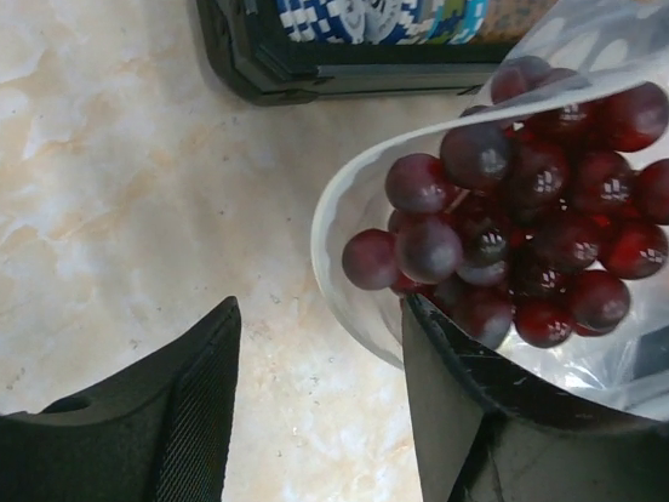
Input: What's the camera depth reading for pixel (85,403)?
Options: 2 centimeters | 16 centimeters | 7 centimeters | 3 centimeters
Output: 7 centimeters
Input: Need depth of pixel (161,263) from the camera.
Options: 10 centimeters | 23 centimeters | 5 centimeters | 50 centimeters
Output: 23 centimeters
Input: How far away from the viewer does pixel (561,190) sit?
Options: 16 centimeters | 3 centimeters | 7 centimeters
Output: 16 centimeters
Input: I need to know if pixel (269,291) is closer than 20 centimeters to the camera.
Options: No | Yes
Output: No
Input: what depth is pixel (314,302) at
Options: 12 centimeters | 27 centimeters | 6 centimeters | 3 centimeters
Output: 27 centimeters
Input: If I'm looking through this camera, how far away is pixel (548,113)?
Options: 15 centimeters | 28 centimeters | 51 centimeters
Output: 15 centimeters
